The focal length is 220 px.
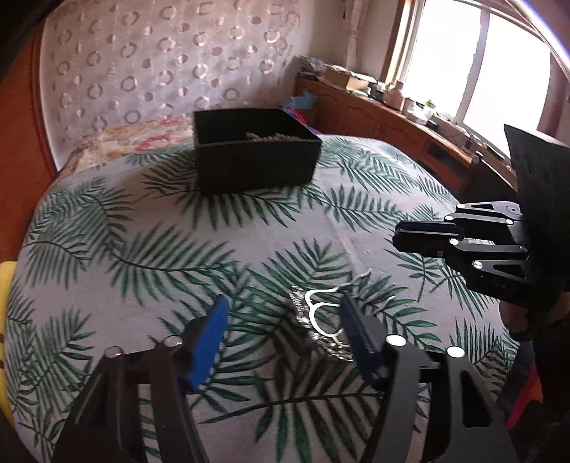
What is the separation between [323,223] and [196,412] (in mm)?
188

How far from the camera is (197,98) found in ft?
5.092

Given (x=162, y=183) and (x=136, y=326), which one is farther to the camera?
(x=162, y=183)

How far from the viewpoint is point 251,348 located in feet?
0.405

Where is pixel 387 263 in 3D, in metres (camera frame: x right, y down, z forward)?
(0.095, 0.019, 0.188)

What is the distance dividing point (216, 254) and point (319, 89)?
6.647ft

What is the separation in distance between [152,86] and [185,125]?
2.863ft

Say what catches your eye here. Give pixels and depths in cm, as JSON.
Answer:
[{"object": "palm-leaf bedspread", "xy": [142, 232], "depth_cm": 16.7}, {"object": "silver hairpin", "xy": [321, 313], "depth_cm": 14.6}]

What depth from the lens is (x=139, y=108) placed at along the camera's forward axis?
1.319 meters

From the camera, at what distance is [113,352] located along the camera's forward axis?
5.7 cm

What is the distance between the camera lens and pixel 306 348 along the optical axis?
0.421 feet

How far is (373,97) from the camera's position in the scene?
1.423 metres

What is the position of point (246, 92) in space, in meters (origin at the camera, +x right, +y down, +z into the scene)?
(-0.361, -1.429, 1.706)

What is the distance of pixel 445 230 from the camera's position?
0.455 feet

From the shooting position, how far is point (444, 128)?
3.683 ft

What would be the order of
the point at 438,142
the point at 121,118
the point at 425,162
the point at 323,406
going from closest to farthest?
the point at 323,406, the point at 438,142, the point at 425,162, the point at 121,118

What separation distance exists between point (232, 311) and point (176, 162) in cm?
21.4

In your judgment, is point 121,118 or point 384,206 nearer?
point 384,206
